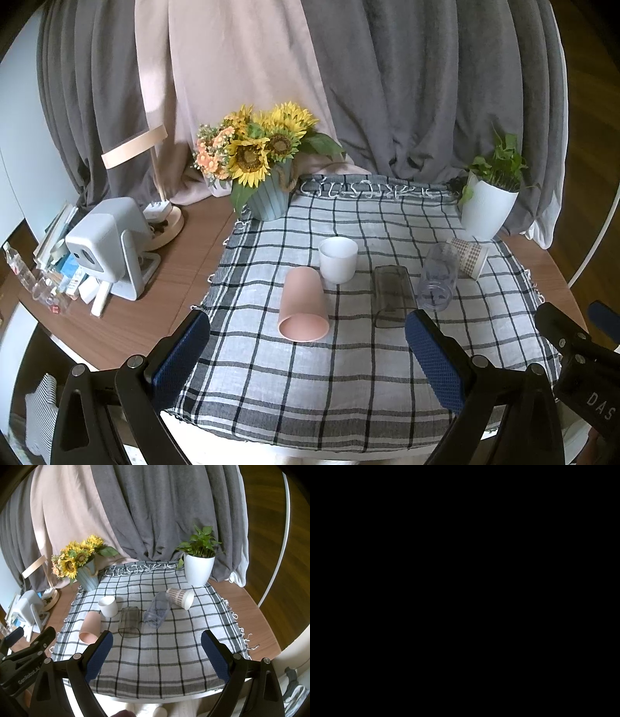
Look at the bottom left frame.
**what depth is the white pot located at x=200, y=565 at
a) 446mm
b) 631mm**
a

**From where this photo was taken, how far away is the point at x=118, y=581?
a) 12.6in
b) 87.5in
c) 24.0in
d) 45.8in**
c

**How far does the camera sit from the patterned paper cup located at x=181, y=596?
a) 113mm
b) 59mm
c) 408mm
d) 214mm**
c

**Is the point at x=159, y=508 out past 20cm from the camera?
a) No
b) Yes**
b

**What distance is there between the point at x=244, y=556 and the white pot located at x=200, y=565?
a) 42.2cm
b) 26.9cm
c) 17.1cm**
b

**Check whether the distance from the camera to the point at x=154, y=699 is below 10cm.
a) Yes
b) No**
b

